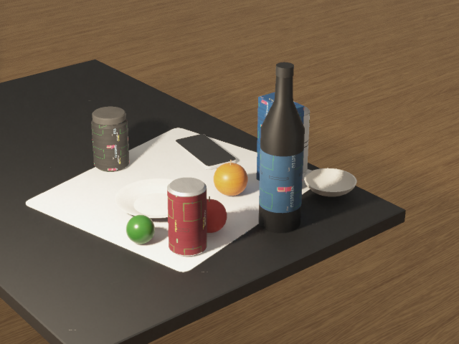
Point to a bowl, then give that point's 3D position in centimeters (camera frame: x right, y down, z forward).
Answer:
(330,182), at (19.7, 2.0, 181.4)

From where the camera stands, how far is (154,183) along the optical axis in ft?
5.85

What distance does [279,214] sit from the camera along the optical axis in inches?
64.19

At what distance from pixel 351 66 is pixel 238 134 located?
99.70 inches

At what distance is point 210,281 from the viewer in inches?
59.35

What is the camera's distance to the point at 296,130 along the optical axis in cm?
157.0

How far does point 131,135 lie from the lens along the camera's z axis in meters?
2.02

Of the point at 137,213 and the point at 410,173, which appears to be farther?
the point at 410,173

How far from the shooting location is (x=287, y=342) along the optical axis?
251.0 cm

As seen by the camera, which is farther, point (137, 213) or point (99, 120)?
point (99, 120)

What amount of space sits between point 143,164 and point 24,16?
349.4cm

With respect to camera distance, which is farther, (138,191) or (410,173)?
(410,173)

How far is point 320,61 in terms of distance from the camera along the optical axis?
14.836 feet

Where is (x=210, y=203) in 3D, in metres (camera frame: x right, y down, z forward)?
(-0.033, 0.055, 1.623)

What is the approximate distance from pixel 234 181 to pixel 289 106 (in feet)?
0.77

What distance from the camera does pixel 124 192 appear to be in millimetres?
1747

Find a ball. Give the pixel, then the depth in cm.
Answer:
[140, 228], 157.9 cm

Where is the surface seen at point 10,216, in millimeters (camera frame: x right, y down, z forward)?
(-401, 82, 1694)

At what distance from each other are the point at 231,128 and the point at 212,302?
66.6 centimetres
